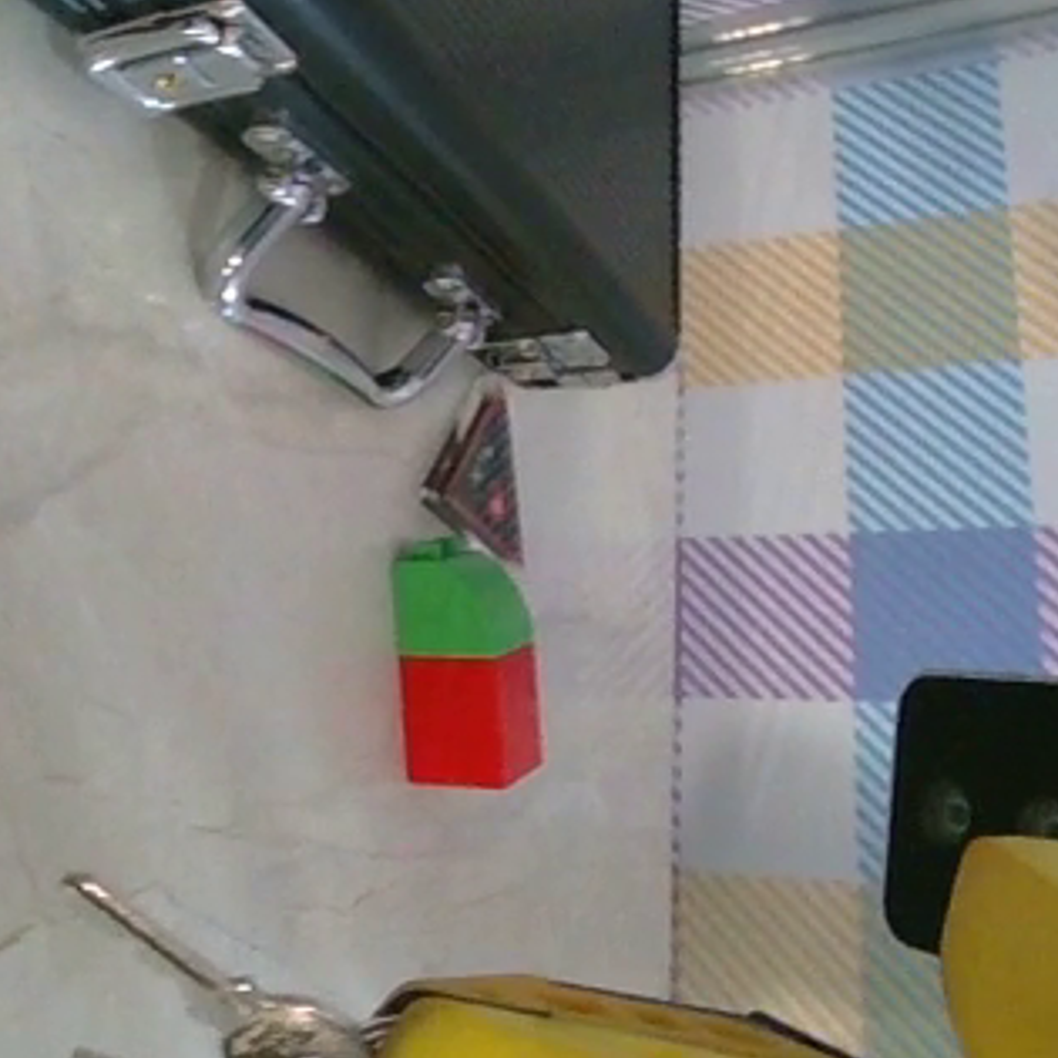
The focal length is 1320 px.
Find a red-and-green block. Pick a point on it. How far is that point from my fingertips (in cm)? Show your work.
Where the fingertips would meet: pixel (351, 916), depth ≈ 9.3 cm
Red-and-green block: pixel (468, 663), depth ≈ 39.0 cm
Ahead = object depth − fingertip depth = 39.0 − 9.3 = 29.7 cm
Right of the fingertips ≈ 3.7 cm
Down from the fingertips ≈ 3.7 cm
Distance = √(ahead² + right² + down²) = √(29.7² + 3.7² + 3.7²) = 30.2 cm
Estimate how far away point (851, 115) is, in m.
0.767
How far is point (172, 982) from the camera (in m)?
0.294
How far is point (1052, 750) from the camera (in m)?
0.179
